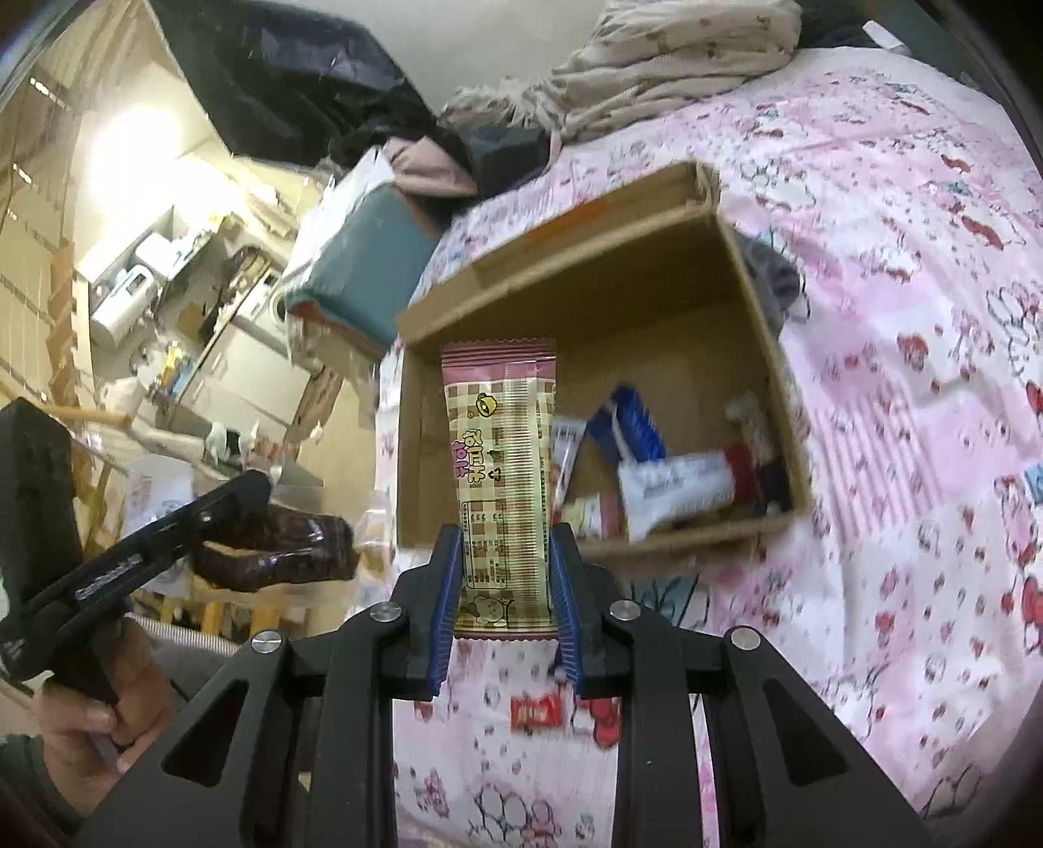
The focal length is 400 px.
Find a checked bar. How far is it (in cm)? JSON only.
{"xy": [502, 483], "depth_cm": 11.9}
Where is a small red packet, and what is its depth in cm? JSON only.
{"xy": [536, 710], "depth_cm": 25.0}
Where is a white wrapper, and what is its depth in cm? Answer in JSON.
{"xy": [678, 490], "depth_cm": 22.7}
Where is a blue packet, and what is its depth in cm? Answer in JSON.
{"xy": [636, 431], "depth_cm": 25.0}
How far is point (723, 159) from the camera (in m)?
0.403
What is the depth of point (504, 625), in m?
0.119
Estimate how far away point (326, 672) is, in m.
0.064
